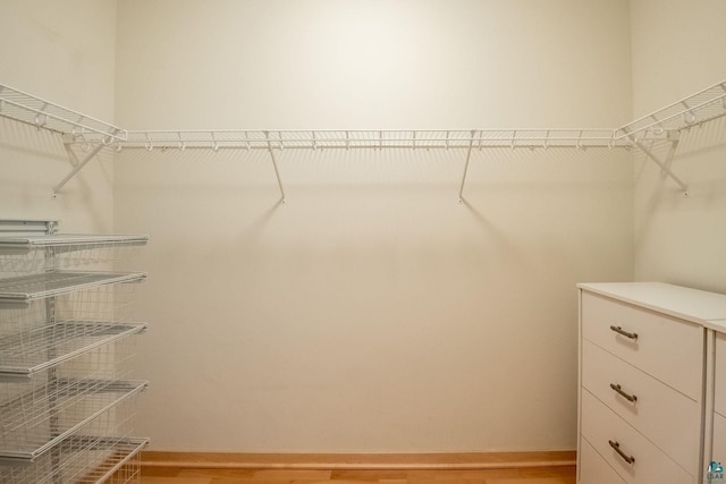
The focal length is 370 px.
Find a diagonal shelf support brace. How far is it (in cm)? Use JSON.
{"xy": [466, 168], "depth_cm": 182.8}
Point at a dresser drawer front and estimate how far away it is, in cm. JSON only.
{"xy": [646, 406], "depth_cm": 132.0}
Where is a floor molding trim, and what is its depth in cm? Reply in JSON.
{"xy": [355, 460], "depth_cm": 186.6}
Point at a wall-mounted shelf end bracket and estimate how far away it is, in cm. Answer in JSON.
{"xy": [666, 161], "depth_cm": 171.1}
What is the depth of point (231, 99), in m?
1.916
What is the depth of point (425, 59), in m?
1.902
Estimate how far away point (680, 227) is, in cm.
165.3
